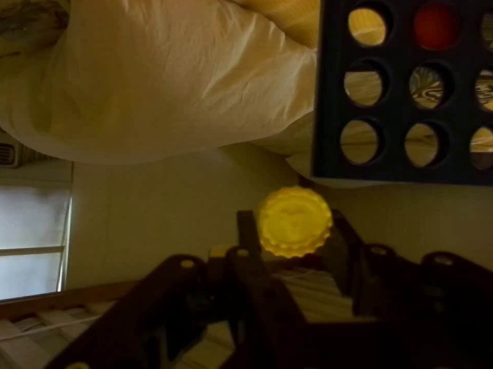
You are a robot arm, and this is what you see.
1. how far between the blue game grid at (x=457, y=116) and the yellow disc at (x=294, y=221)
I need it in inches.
4.8 in
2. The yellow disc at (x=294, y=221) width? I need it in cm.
3.1 cm
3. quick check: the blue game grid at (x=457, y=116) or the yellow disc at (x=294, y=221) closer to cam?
The yellow disc
